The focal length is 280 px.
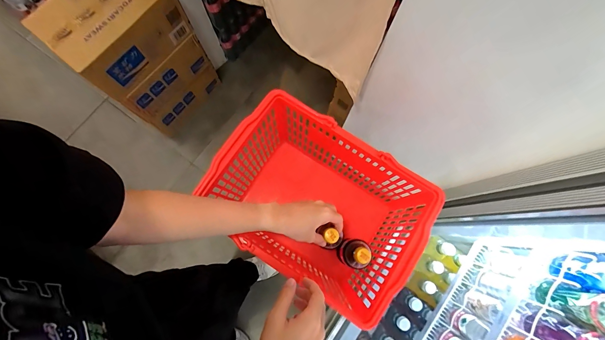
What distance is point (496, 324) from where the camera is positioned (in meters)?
0.69

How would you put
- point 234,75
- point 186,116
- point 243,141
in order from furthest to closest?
point 234,75 → point 186,116 → point 243,141

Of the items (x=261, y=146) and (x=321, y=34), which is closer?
(x=261, y=146)

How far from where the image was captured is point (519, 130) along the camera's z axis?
640 mm

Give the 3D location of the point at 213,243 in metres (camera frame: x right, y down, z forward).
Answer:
(-0.418, 0.342, 1.318)

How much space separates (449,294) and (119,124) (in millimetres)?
1770

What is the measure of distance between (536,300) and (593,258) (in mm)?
150

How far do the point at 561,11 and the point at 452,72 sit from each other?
18.8 cm

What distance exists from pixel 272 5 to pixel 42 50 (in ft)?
5.27

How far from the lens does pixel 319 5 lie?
0.63 m

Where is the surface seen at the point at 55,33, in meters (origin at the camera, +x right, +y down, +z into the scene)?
(-0.761, -0.421, 0.869)

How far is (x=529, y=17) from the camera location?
49.0cm

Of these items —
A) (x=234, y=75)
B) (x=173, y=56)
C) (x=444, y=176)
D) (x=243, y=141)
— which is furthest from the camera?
(x=234, y=75)

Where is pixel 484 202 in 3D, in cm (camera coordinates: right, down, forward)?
(46.8, 8.4, 73.4)

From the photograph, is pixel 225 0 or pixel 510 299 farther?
pixel 225 0

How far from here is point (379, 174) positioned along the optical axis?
0.60 m

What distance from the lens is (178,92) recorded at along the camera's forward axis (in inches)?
50.83

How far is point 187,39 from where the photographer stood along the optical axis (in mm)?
1115

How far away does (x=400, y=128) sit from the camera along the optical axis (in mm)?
832

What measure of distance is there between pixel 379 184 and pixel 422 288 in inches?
23.02

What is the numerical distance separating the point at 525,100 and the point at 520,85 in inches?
1.41

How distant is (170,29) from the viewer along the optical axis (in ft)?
3.40

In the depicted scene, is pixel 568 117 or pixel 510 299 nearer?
pixel 568 117
